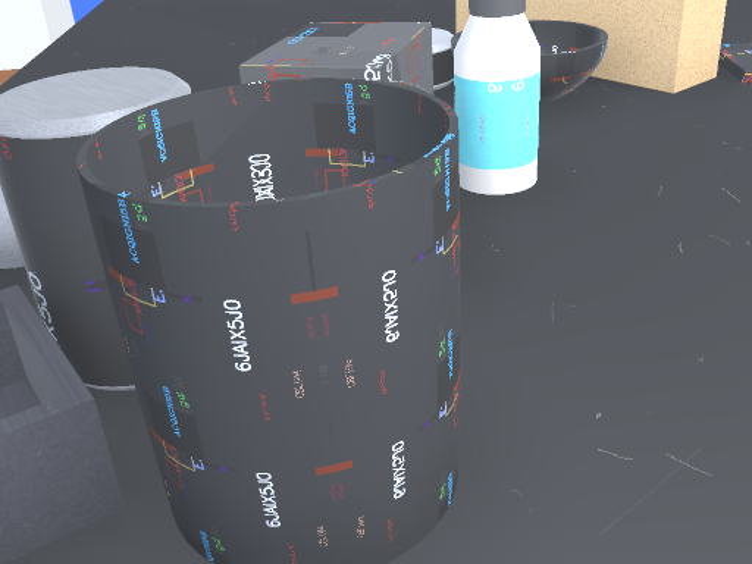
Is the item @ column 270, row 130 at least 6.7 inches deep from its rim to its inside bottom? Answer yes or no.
No

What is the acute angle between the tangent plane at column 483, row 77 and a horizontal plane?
~89°

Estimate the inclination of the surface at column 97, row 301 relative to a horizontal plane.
~90°

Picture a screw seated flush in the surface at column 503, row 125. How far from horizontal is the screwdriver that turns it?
~0°

